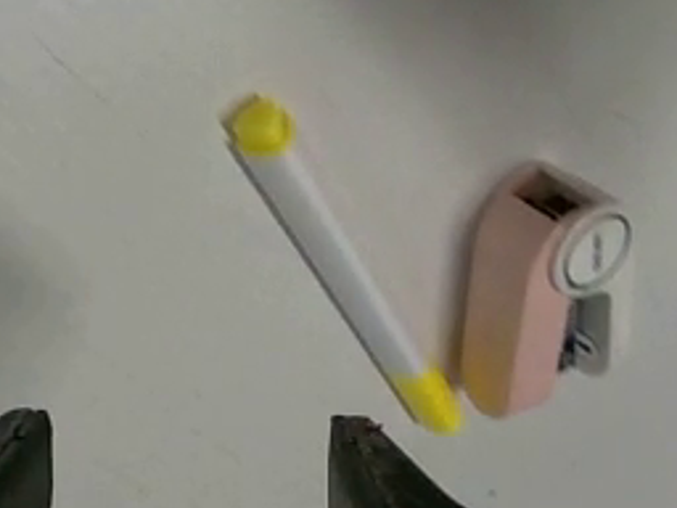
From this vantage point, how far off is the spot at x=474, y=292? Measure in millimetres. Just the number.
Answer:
280
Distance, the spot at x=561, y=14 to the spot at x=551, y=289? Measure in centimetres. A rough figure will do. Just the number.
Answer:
7
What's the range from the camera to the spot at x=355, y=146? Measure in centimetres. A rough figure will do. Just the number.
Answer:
24
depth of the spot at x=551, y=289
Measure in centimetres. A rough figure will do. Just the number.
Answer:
27
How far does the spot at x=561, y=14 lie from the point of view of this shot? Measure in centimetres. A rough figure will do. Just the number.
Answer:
26
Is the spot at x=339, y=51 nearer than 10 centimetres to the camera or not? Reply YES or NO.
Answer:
NO
